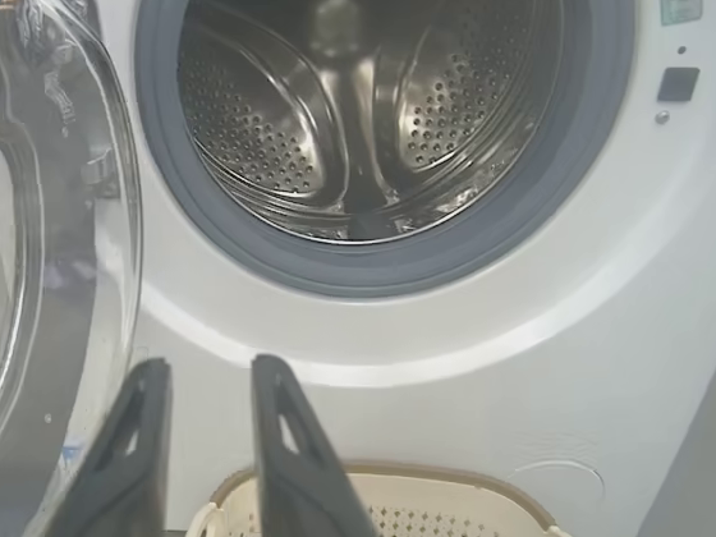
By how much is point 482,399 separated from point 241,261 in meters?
0.23

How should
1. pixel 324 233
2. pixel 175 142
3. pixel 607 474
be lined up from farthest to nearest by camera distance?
pixel 607 474 → pixel 324 233 → pixel 175 142

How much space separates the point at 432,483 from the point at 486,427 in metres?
0.07

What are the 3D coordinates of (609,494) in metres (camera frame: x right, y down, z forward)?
(0.223, 0.204, 0.630)

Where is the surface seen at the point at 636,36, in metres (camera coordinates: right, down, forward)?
(0.175, -0.149, 0.443)

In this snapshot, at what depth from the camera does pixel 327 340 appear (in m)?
0.54

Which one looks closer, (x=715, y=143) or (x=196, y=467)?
(x=715, y=143)

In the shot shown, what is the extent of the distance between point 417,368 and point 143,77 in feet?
1.05

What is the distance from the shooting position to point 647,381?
566mm

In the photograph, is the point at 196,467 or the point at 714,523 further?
the point at 714,523

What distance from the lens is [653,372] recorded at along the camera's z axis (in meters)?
0.56

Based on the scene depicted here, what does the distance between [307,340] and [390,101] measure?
33.8cm

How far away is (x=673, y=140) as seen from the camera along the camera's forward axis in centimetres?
47.9

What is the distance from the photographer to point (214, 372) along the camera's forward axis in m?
0.52

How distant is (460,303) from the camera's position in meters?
0.54

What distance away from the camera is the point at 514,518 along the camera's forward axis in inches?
22.08

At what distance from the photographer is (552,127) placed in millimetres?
473

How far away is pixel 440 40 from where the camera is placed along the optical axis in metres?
0.71

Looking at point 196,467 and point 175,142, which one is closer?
point 175,142

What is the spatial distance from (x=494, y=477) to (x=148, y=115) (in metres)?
0.44

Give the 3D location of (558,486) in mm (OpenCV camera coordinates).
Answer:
(177, 197, 622)

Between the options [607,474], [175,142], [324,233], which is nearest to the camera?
[175,142]

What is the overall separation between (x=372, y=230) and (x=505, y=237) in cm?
9.8
